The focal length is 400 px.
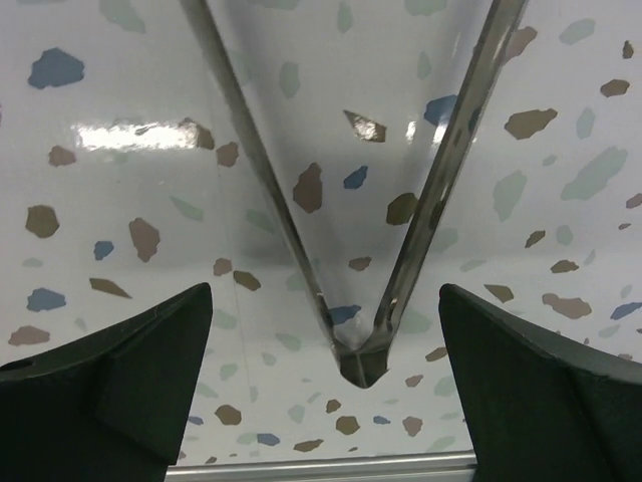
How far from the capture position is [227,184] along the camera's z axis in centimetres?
15.4

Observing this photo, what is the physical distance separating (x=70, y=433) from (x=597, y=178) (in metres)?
0.192

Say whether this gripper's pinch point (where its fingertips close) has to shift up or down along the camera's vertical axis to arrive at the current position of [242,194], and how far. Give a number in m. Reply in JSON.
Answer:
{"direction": "up", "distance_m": 0.039}

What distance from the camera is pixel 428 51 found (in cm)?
13.3

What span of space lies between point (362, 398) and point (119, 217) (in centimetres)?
15.8

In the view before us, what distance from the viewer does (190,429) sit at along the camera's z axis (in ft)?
0.761

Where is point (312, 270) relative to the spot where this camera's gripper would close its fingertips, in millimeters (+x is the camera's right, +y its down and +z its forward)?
(-6, -7, 28)

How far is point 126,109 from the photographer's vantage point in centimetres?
13.7

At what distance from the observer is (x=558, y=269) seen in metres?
0.185

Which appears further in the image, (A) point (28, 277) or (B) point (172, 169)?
(A) point (28, 277)

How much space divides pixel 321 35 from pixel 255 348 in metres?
0.145

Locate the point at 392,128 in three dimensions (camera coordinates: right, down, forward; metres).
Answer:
(0.024, -0.044, 0.146)

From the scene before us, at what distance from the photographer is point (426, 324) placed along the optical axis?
0.199 meters

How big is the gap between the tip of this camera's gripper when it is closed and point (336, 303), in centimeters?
4.0

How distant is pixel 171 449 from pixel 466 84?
151 mm

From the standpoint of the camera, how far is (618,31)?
13.3 cm

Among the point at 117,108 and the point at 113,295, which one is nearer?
the point at 117,108

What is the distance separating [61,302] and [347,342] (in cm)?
13.6

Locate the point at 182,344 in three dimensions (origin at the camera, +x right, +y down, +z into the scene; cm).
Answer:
(-4.4, 2.9, 11.8)

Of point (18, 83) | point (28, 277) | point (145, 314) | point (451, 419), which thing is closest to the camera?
point (145, 314)

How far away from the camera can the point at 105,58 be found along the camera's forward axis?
0.128 m

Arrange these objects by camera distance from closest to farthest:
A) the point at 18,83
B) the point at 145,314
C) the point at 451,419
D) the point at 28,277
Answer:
the point at 145,314 < the point at 18,83 < the point at 28,277 < the point at 451,419

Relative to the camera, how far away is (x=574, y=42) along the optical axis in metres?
0.134

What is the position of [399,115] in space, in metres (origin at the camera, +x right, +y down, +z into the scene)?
(0.026, -0.048, 0.144)

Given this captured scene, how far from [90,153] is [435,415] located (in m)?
0.226

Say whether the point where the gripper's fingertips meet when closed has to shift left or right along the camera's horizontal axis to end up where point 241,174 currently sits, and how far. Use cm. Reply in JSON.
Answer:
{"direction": "left", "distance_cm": 3.2}

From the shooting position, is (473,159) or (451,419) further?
(451,419)
